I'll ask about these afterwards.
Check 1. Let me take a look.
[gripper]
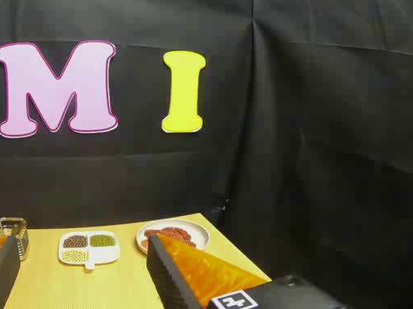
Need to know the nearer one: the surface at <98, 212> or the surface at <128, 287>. The surface at <128, 287>
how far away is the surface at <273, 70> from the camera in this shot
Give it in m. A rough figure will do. 0.93 m
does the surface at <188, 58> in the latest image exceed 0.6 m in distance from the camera Yep
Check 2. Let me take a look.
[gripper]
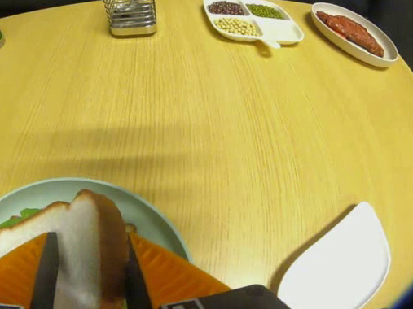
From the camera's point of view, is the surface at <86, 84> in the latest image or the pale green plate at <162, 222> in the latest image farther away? The surface at <86, 84> in the latest image
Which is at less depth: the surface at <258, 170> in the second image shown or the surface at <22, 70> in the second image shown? The surface at <258, 170> in the second image shown
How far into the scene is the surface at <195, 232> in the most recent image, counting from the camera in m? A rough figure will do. 0.22 m
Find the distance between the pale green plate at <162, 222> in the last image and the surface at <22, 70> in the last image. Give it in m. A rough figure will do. 0.34 m
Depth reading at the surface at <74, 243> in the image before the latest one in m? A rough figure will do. 0.61 m
